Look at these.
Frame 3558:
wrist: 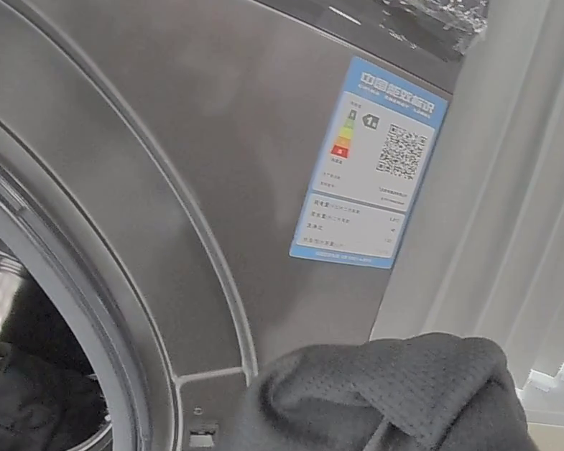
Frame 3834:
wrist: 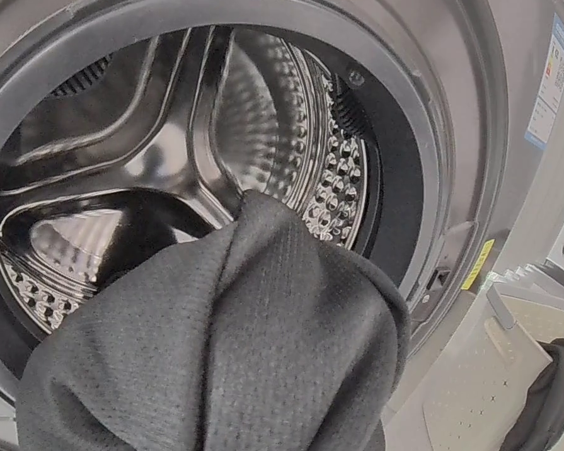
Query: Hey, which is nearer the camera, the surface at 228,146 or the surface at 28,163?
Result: surface at 28,163
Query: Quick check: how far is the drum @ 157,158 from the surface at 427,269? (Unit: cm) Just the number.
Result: 33.3
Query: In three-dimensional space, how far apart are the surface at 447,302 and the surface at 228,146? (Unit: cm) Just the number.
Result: 33.2
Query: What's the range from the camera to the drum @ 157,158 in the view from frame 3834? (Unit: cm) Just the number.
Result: 39.7
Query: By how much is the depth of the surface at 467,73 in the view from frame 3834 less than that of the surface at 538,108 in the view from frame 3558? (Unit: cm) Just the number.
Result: 52.1
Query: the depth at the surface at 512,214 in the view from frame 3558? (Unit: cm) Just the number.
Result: 78.9
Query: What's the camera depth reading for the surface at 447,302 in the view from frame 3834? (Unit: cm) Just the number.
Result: 30.9
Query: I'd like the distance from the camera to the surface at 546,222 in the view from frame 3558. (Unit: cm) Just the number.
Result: 84.8
